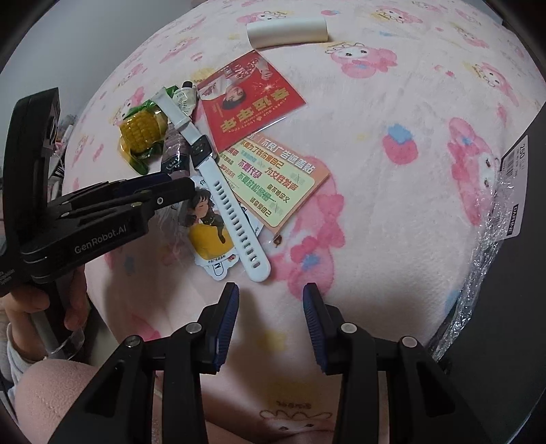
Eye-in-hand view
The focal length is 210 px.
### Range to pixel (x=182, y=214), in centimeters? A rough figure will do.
I'd say 16 centimeters.

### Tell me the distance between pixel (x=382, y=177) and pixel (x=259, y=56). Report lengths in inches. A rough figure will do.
Best guess: 8 inches.

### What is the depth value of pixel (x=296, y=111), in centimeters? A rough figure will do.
About 15 centimeters.

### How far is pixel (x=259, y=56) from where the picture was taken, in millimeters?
About 182 millimeters.

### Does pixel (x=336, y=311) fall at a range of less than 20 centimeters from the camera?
yes

